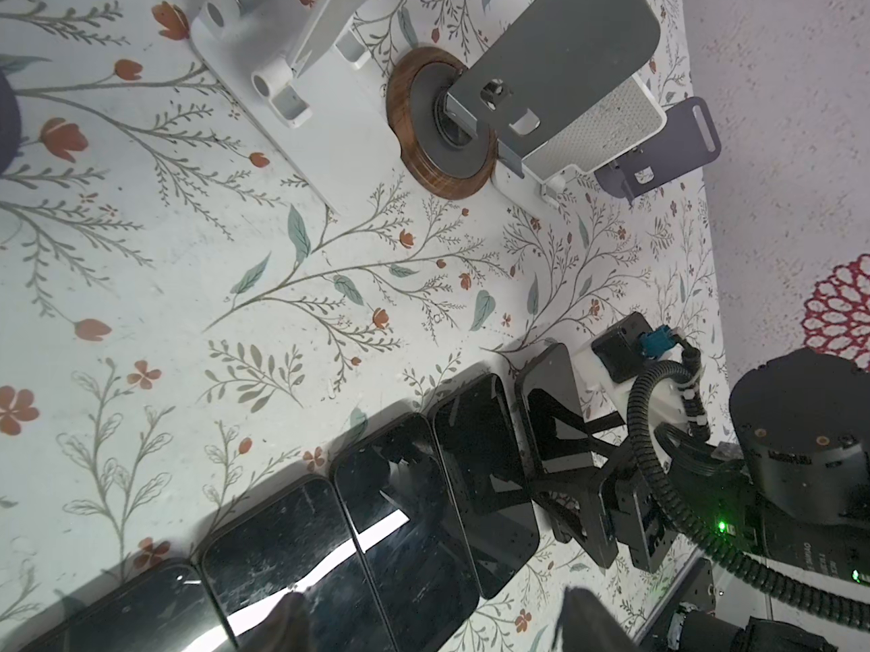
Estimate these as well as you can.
Q1. How far ahead, along the approach direction, is the large dark phone located at column 388, row 474 from the gripper fingers?
A1. The large dark phone located at column 388, row 474 is 15.5 centimetres ahead.

Q2. Relative to the gripper, how far over to the left or right is the large dark phone located at column 388, row 474?
A2. Close to 3.0 centimetres left.

